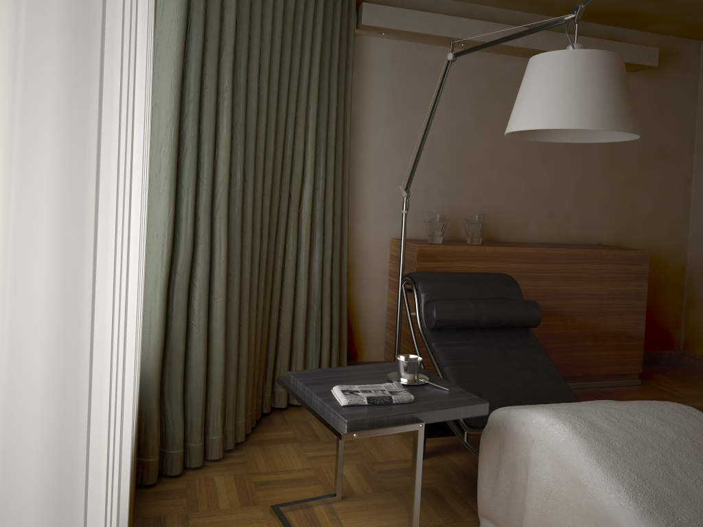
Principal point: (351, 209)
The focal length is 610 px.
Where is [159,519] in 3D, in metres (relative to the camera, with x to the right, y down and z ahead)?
(-0.67, 1.08, 2.11)

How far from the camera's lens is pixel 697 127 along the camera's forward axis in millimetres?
4632

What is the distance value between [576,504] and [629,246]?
10.4 ft

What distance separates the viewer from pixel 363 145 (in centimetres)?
384

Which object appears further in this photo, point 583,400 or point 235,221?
point 583,400

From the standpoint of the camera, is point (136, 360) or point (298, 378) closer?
point (136, 360)

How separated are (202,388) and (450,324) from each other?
3.63ft

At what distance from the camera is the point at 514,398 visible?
8.29 feet

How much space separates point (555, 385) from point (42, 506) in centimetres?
261

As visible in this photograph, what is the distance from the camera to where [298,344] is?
3252 mm

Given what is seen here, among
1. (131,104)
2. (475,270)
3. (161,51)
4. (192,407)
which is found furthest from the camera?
(475,270)

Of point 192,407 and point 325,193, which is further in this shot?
point 325,193

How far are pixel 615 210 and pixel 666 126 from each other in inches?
30.3

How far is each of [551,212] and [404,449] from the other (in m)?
2.17

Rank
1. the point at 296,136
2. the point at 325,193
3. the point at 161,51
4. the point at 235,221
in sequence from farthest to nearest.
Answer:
the point at 325,193, the point at 296,136, the point at 235,221, the point at 161,51

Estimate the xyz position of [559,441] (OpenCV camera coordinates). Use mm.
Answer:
(619, 692, 1802)

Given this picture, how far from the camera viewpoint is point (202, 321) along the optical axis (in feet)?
8.11

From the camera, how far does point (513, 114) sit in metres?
2.11

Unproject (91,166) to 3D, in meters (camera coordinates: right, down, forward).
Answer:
(-0.15, -0.02, 0.34)

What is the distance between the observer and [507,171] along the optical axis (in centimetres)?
416

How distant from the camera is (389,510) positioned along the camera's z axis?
2258 millimetres

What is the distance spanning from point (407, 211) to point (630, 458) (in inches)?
66.6

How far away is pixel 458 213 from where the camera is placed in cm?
406
